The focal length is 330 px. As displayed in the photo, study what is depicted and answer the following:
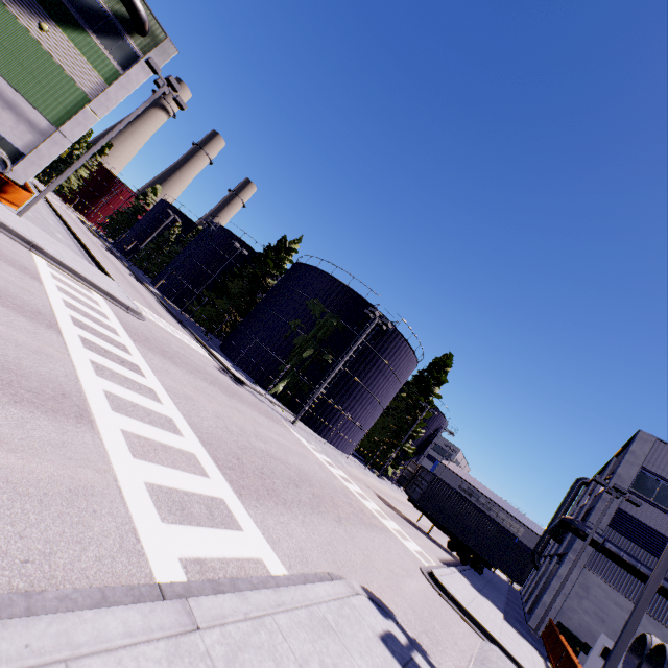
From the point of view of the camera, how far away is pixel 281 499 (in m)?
8.88

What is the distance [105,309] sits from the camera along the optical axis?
1337cm

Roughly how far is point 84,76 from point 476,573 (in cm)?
4287

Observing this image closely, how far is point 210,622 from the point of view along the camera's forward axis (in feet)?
10.9

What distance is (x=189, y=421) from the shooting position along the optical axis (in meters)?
9.02

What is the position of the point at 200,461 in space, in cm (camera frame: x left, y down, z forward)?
(290, 279, 728)

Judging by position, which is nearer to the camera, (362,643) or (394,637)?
(362,643)

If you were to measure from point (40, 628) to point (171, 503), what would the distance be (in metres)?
3.01

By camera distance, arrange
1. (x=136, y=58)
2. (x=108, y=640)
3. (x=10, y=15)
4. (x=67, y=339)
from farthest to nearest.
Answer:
(x=136, y=58) → (x=10, y=15) → (x=67, y=339) → (x=108, y=640)

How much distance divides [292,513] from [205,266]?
41278 millimetres

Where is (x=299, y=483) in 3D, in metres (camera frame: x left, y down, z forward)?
(1.21, 5.17, 11.53)

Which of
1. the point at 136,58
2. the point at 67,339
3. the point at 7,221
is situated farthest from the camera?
the point at 136,58

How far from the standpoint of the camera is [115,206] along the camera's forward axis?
79.8 metres

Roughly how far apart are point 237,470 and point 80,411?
399 centimetres

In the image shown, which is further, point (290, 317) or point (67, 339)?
point (290, 317)

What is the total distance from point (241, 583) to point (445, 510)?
78.0 feet

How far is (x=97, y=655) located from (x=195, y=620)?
1.04m

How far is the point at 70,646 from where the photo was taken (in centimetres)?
230

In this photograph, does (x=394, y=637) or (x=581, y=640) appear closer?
(x=394, y=637)

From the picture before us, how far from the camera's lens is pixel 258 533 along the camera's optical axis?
20.7ft

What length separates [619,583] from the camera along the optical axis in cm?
2036

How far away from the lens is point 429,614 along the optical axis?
373 inches

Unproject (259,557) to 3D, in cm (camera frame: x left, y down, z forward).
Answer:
(126, 377, 562)
